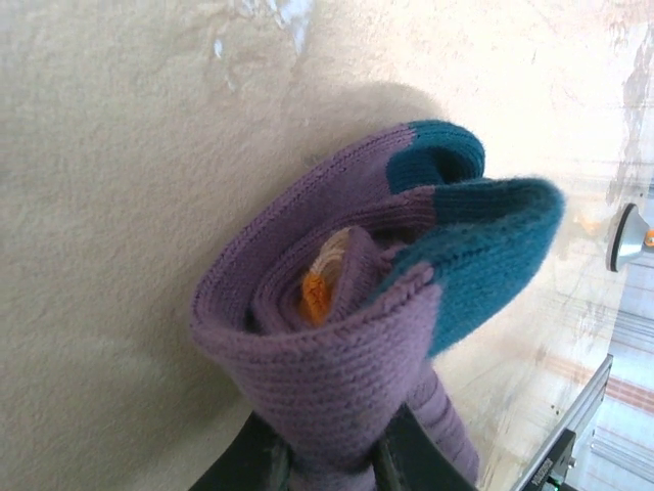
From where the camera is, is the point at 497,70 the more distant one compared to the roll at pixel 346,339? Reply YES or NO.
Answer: YES
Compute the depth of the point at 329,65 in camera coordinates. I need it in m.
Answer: 0.099 m
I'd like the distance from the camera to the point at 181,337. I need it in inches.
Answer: 3.4 in
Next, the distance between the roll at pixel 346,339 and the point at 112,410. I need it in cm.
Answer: 5.3 cm
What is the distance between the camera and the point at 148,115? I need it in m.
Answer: 0.072 m
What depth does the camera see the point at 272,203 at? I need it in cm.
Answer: 9.5 cm
